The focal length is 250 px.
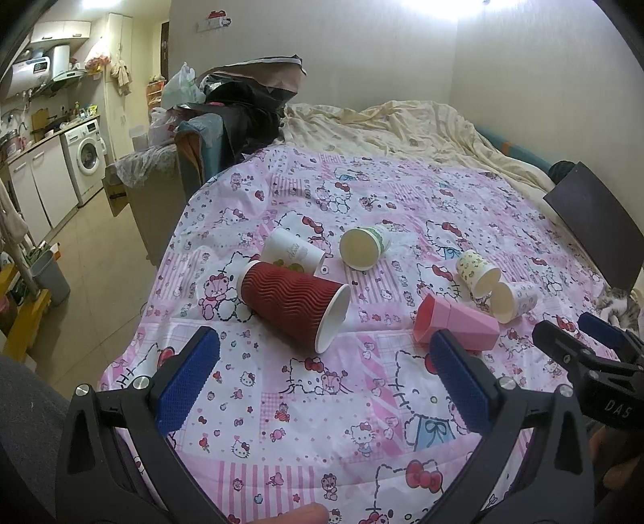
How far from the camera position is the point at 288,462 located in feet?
0.534

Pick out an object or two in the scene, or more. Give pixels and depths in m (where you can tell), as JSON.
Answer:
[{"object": "green-print cup", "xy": [364, 246], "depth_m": 0.389}, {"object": "red ribbed cup", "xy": [294, 308], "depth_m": 0.260}, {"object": "pink Hello Kitty sheet", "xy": [362, 202], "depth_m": 0.597}, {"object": "rumpled cream blanket", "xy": [402, 124], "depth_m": 1.272}, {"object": "washing machine", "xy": [86, 156]}, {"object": "white cup", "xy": [294, 252], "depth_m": 0.346}]

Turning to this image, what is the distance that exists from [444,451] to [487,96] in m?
1.772

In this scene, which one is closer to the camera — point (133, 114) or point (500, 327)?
point (500, 327)

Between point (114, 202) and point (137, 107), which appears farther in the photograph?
point (137, 107)

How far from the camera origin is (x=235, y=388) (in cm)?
22.4

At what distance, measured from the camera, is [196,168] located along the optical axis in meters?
0.483

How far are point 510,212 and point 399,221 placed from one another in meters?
0.476

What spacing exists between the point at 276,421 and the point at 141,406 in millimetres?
190

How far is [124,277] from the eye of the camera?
1074 mm

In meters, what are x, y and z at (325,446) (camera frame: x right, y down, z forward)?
(0.002, 0.175, 0.183)

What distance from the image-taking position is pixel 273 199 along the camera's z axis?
0.564 metres

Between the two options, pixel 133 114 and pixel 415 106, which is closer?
pixel 415 106

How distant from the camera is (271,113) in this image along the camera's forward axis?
1.068 metres

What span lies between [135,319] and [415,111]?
1967 mm

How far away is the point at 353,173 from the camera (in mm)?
716

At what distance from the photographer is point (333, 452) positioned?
178 millimetres

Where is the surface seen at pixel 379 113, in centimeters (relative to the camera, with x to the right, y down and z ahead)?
(35.1, -89.5, 132.3)
